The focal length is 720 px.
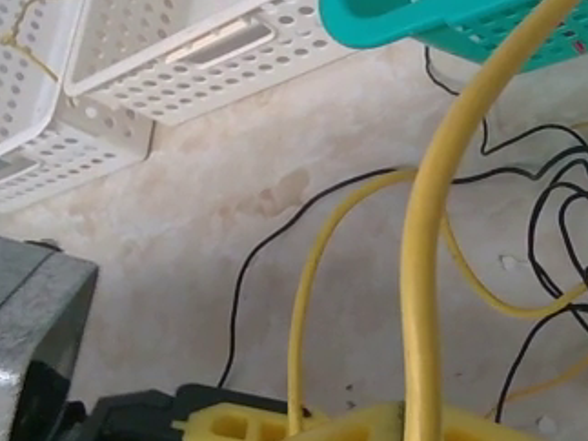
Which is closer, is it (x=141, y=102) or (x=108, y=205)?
(x=141, y=102)

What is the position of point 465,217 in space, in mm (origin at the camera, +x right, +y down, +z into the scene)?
(84, -1, 344)

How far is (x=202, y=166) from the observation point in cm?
50.1

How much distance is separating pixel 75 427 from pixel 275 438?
5.3cm

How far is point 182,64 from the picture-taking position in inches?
17.74

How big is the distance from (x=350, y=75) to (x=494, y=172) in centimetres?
13.0

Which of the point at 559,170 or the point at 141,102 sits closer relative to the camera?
the point at 559,170

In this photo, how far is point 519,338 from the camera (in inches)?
11.99

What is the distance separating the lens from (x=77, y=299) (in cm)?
15.0

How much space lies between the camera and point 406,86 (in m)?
0.40

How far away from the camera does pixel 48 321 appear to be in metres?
0.14

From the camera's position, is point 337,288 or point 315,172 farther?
point 315,172

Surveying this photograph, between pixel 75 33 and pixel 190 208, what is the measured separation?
145 mm

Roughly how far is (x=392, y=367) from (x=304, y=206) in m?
0.12

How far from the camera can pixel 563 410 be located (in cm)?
28.2

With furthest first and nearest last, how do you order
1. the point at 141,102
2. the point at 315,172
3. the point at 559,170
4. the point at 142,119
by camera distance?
the point at 142,119
the point at 141,102
the point at 315,172
the point at 559,170

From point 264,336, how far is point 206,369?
1.81 inches

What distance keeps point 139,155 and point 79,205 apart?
8.0 cm

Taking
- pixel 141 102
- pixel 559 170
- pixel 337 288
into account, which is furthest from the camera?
pixel 141 102

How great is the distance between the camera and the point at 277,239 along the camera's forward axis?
0.43 meters

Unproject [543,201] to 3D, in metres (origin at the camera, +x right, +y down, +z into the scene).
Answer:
(0.114, -0.008, 0.317)

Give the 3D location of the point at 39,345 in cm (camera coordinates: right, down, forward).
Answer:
(-4.3, 2.1, 13.3)

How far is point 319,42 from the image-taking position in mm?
426
